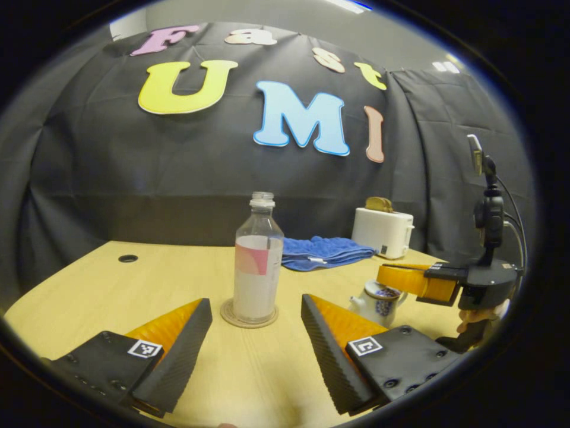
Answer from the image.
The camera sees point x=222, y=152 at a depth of 52.4 cm.
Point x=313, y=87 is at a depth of 60.9 cm.
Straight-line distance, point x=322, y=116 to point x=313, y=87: 16.2 cm.
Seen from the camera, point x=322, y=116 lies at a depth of 63.6 cm.
